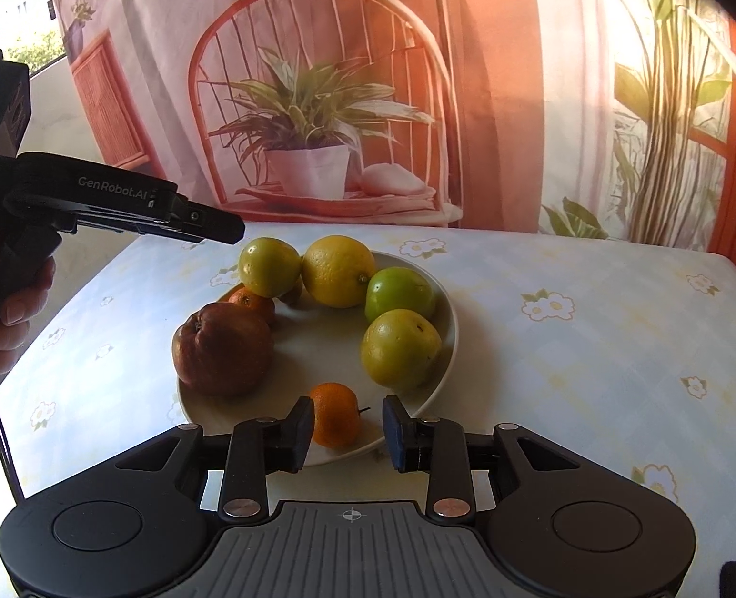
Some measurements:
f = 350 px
### Is the spot at pixel (462, 451) further back in the scene than the spot at pixel (298, 291)?
[A] No
[B] Yes
[A] No

### How much distance lies between the spot at pixel (291, 18) and the spot at pixel (462, 451), point to point?
[A] 90.4 centimeters
[B] 168.8 centimeters
[C] 48.5 centimeters
[D] 315.1 centimeters
[C] 48.5 centimeters

### Figure out whether the spot at pixel (620, 293) or the spot at pixel (533, 383) is nearer the camera.
[A] the spot at pixel (620, 293)
[B] the spot at pixel (533, 383)
[B] the spot at pixel (533, 383)

### distance camera the spot at pixel (82, 325)
[A] 34.3 centimeters
[B] 7.2 centimeters
[C] 15.7 centimeters
[D] 3.3 centimeters
[A] 34.3 centimeters

### What's the depth of the spot at pixel (291, 18) in this frame?
[A] 16.1 centimeters
[B] 33.9 centimeters
[B] 33.9 centimeters

### Compute the depth of the spot at pixel (351, 265) in camera coordinates.
[A] 24.7 centimeters
[B] 11.8 centimeters
[C] 17.1 centimeters
[A] 24.7 centimeters

### What distance is there between the spot at pixel (351, 265) and the spot at pixel (298, 291)?
[A] 6.8 centimeters
[B] 3.2 centimeters
[C] 1.5 centimeters
[D] 0.7 centimeters
[A] 6.8 centimeters

